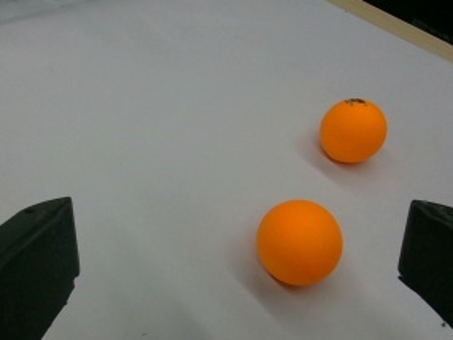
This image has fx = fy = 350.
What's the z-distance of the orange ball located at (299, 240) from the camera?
about 15 centimetres
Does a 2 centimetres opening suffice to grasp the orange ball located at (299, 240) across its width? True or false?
false
